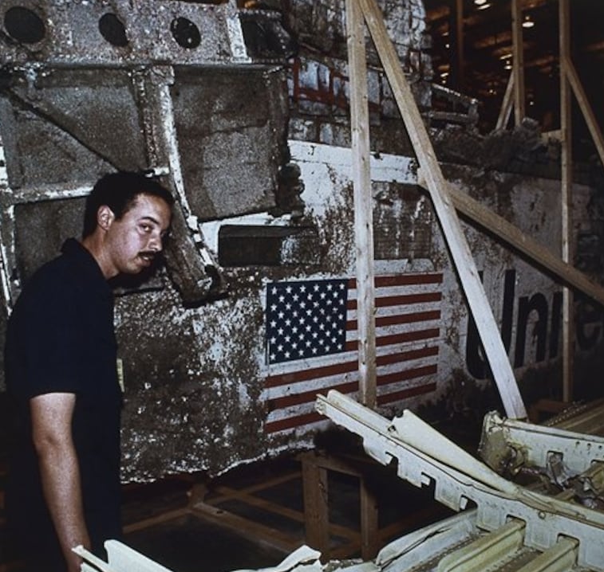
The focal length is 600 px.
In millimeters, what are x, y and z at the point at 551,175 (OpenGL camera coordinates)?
(2712, 1200, -6490)

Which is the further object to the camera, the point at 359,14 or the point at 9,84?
the point at 359,14

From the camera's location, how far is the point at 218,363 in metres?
3.64

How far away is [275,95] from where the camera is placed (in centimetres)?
379

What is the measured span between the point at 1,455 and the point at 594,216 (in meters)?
7.40

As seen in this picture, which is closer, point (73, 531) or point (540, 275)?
point (73, 531)

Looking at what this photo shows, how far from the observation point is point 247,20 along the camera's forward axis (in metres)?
3.67

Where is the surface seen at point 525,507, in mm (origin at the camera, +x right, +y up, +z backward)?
(803, -796, -2143)

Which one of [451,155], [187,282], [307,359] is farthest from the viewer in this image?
[451,155]

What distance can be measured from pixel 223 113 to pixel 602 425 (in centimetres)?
290

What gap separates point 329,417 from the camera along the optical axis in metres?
2.70

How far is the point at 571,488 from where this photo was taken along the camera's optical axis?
2.55m

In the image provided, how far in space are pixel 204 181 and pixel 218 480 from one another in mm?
3773

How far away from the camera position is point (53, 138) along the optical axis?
9.97 feet

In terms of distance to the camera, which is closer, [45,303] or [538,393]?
[45,303]

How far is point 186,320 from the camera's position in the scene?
3.49 meters

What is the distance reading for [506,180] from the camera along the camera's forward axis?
587cm

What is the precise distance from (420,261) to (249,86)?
2.06 metres

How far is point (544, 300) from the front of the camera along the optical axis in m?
6.60

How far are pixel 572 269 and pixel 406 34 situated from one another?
2236mm

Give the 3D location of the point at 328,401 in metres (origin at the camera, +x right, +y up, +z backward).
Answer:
(0.12, -0.53, -2.73)

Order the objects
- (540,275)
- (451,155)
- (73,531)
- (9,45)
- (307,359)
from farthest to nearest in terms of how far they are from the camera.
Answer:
(540,275) > (451,155) > (307,359) > (9,45) > (73,531)

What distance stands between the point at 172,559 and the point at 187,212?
2.88 meters
